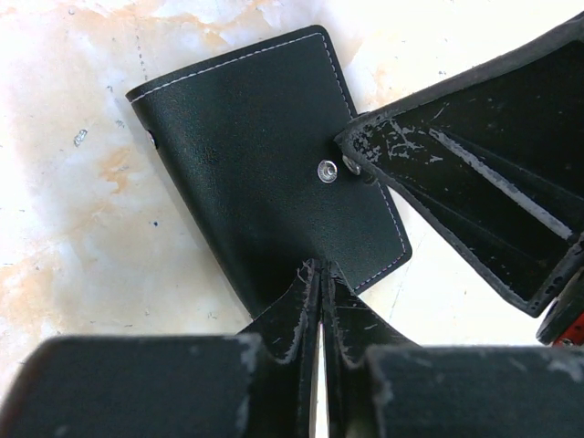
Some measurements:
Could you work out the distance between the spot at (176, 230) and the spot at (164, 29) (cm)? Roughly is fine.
approx 7 centimeters
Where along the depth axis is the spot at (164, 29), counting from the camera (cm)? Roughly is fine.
Its depth is about 14 centimeters.
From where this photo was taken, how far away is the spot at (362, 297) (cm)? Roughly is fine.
18 centimeters.
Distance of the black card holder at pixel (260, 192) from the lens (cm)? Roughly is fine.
Around 14 centimeters.
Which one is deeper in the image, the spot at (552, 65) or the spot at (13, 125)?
I'd go with the spot at (13, 125).
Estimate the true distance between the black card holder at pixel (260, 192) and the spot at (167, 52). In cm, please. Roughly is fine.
My estimate is 6 centimeters.
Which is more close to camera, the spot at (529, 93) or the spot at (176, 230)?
The spot at (529, 93) is nearer the lens.
